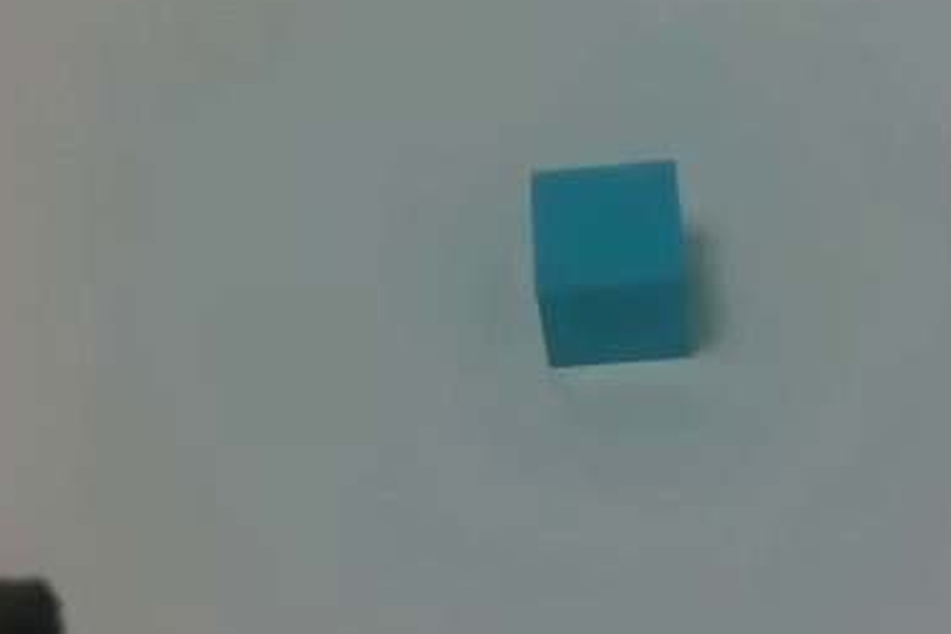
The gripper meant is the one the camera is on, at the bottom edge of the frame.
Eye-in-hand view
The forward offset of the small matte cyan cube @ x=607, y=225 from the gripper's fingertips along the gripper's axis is 285mm.
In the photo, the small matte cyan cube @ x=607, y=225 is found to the right of the gripper.
